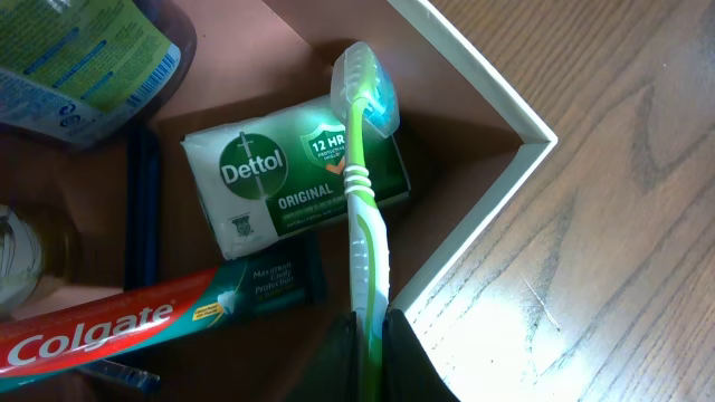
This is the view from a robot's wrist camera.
* **forward TCP travel left to the green soap pack:** 6.8 cm.
* **the container at pixel <475, 140> offset from fingertips:** Right: 4.5 cm, up: 3.2 cm and forward: 6.5 cm.
* **the green toothbrush forward separation from fingertips along the gripper's pointing direction:** 6.3 cm.
* **the toothpaste tube at pixel <269, 280> from gripper fingertips:** 6.9 cm.
